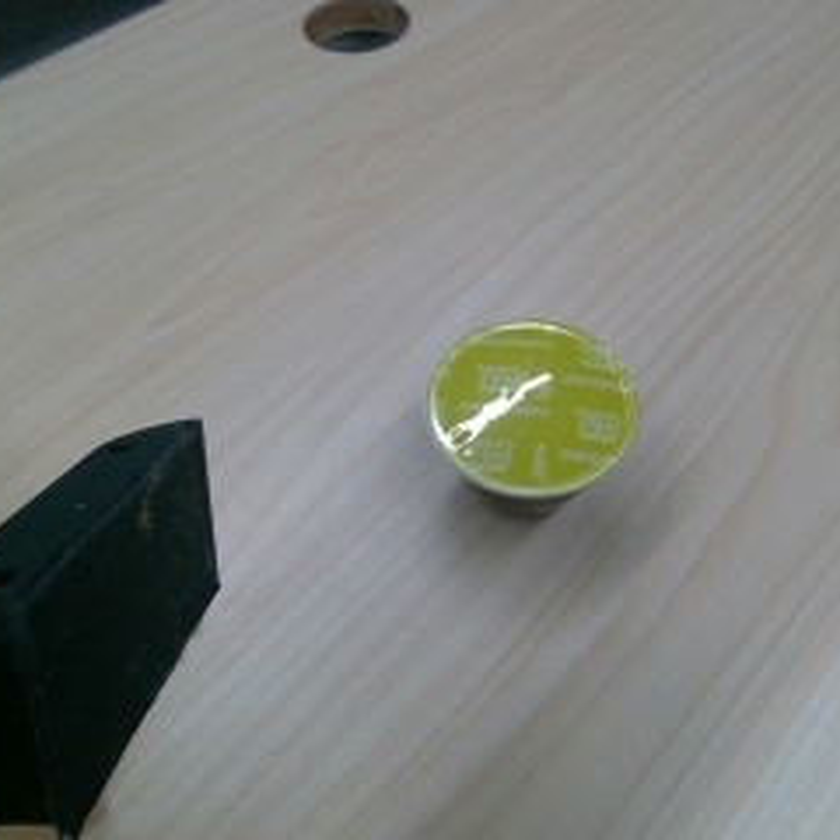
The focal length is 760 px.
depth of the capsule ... 187 millimetres
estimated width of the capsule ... 50 millimetres
